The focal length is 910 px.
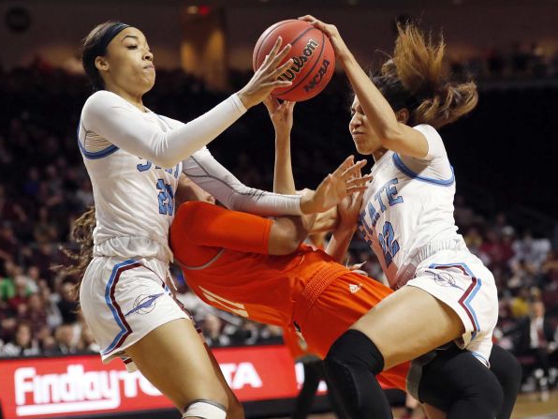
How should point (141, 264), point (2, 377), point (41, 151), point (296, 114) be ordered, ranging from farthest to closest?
point (296, 114) → point (41, 151) → point (2, 377) → point (141, 264)

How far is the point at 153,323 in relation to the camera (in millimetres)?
3195

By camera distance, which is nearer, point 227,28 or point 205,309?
point 205,309

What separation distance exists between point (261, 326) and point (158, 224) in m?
7.22

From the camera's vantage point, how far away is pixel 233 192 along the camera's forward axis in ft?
11.9

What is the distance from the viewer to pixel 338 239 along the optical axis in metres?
3.88

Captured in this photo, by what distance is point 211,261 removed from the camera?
11.3ft

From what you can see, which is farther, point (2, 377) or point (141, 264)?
point (2, 377)

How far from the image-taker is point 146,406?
7.31 metres

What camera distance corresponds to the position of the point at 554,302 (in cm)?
1316

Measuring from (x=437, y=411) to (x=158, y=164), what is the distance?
4.51 ft

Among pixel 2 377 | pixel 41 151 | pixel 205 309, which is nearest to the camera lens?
pixel 2 377

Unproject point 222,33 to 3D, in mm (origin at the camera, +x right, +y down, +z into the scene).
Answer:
(-1294, -4023, 20782)

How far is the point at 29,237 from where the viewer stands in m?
12.1

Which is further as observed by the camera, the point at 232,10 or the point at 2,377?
the point at 232,10

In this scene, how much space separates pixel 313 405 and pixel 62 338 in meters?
2.66

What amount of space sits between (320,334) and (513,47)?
62.3 ft

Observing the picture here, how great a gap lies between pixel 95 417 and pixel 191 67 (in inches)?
578

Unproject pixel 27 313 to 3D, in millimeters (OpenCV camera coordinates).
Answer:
(-2650, 1096, 9610)

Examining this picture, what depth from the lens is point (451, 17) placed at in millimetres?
21625

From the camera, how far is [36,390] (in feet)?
23.4

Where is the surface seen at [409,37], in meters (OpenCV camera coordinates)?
(0.54, -0.71, 3.75)

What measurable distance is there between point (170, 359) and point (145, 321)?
165 millimetres
